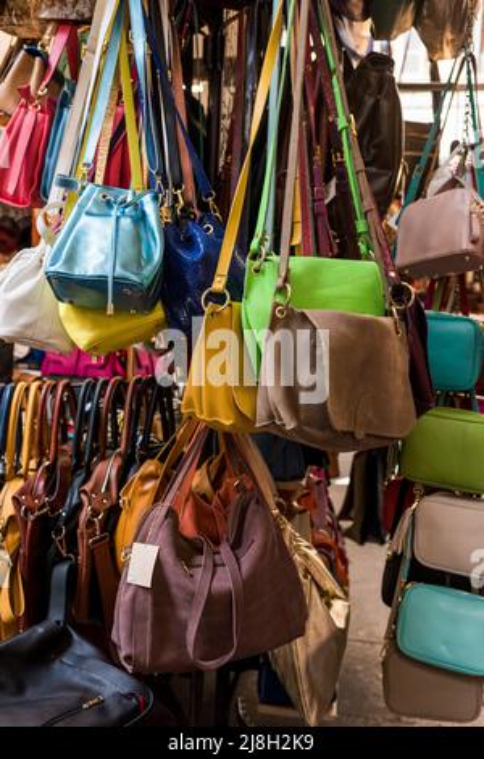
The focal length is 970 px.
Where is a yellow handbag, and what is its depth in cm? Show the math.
Location: (147, 491)
Edges: (116, 562), (187, 420)
Size in pixels = sqrt((187 - 116)^2 + (562 - 420)^2) = 159 px
Physical size: about 30.0 cm
Distance from the camera = focal length * physical size / size in pixels = 970 * 30.0 / 159 = 183.0 cm
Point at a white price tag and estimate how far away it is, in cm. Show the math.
Location: (142, 564)
Edges: (139, 585), (146, 543)
Size in pixels = sqrt((146 - 139)^2 + (585 - 543)^2) = 43 px
Physical size: about 7.3 cm
Distance from the camera = focal length * physical size / size in pixels = 970 * 7.3 / 43 = 164.7 cm
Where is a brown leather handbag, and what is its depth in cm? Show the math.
Location: (104, 507)
Edges: (87, 620), (120, 378)
Size in pixels = sqrt((120 - 87)^2 + (620 - 378)^2) = 244 px
Physical size: about 46.8 cm
Distance from the camera = focal length * physical size / size in pixels = 970 * 46.8 / 244 = 186.0 cm
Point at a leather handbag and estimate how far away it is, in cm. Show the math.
Location: (325, 616)
Edges: (247, 438), (321, 719)
Size in pixels = sqrt((321 - 247)^2 + (719 - 438)^2) = 291 px
Physical size: about 58.2 cm
Distance from the camera = focal length * physical size / size in pixels = 970 * 58.2 / 291 = 194.0 cm
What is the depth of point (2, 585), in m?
1.87
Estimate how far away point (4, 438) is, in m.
2.06
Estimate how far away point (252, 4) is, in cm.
192.3
